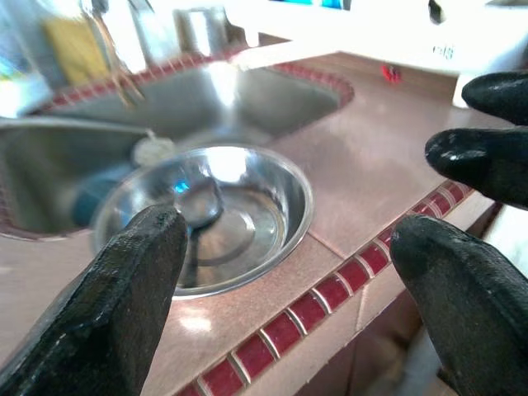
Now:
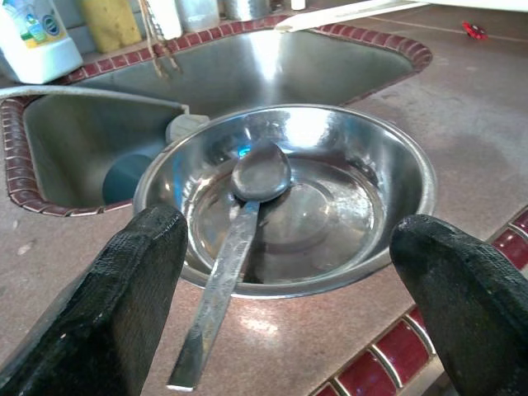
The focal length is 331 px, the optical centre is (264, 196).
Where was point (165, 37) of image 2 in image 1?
[129, 69]
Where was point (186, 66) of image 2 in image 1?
[151, 96]
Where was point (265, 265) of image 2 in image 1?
[196, 275]
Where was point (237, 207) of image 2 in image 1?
hidden
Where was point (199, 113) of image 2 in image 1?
[164, 135]
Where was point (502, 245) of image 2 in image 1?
[364, 256]
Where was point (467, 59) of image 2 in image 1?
[379, 100]
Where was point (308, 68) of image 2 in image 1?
[261, 98]
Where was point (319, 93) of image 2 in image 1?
[272, 119]
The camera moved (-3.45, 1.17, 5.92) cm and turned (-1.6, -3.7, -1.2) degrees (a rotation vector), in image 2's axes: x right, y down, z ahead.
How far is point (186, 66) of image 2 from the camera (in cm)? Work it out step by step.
Match in image 1: (151, 96)
Lens distortion: small
Without the rotation = (151, 96) rotated by (1.6, 3.7, 1.2) degrees = (176, 86)
Shift in y = 86 - 66 = 20 px
Pixels from centre = 86 - 196 = -110 px
Depth = (focal length × move down - pixels from centre × move ahead) / shift = (331 × 1.17 - (-110) × 5.92) / 20 = (387.27 - (-651.2)) / 20 = 1038.47 / 20 = 51.9 cm
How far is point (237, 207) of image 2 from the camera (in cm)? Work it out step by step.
Match in image 1: hidden, so can't triangulate
Depth ≈ 19.6 cm
